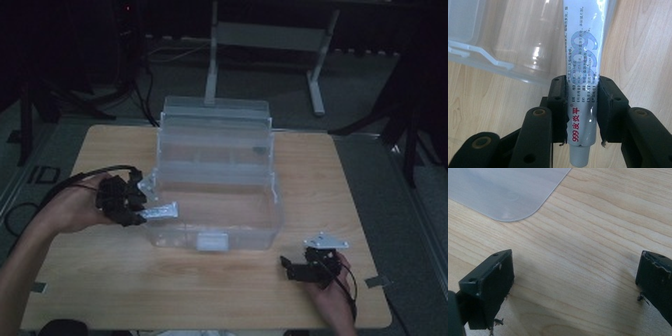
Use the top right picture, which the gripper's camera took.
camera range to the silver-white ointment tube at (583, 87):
3.5 inches
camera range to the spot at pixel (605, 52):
9.1 inches
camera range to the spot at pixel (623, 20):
8.8 inches
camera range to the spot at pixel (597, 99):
3.6 inches
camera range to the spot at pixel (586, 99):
3.6 inches
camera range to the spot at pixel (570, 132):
3.8 inches
